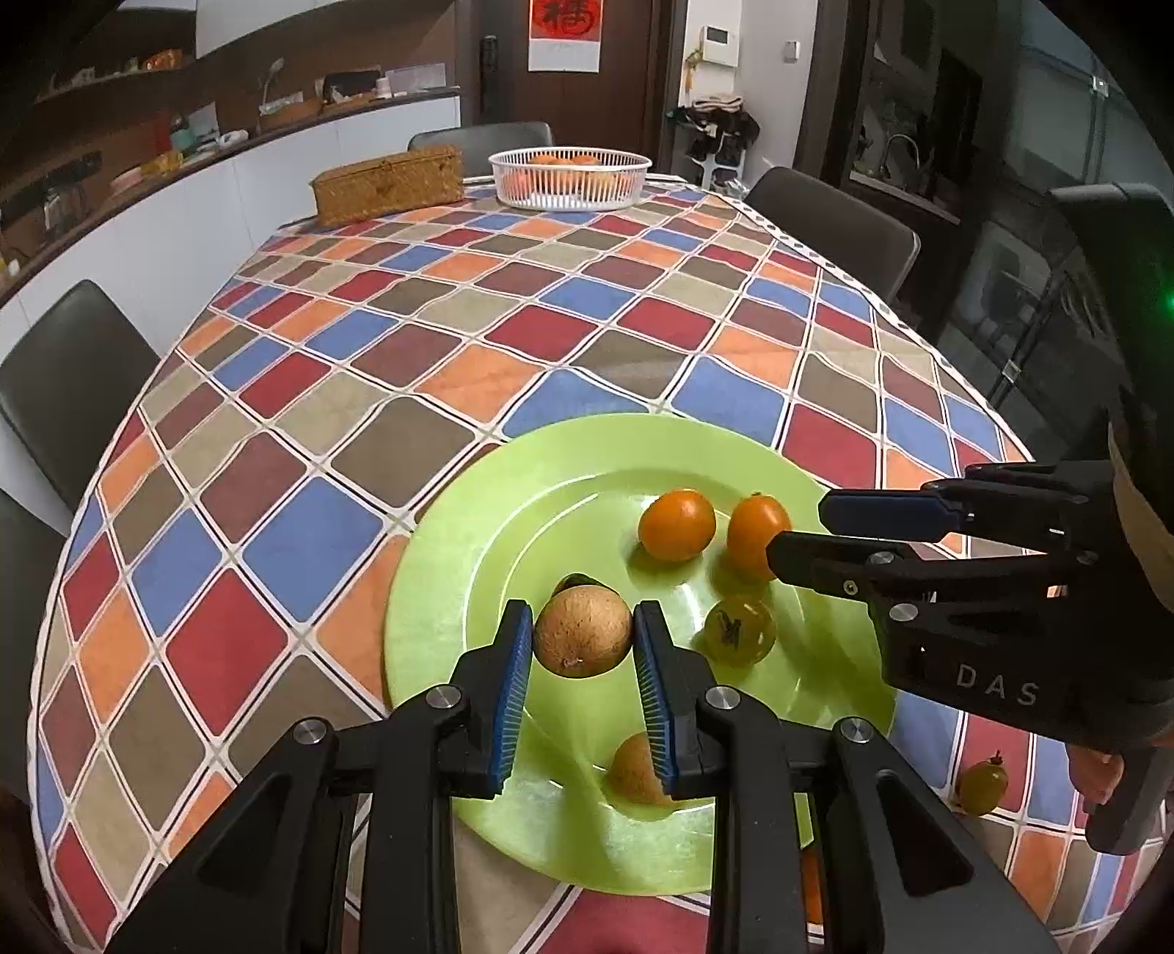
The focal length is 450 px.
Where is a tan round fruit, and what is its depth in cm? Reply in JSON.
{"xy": [585, 624], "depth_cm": 11.4}
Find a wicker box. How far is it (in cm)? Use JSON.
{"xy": [425, 177], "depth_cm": 55.6}
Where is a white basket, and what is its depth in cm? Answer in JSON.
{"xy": [609, 183], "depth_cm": 54.2}
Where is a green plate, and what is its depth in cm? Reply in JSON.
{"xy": [552, 505], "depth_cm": 21.0}
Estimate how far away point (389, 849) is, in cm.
4.2
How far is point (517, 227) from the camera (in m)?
0.504
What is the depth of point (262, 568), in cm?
19.0
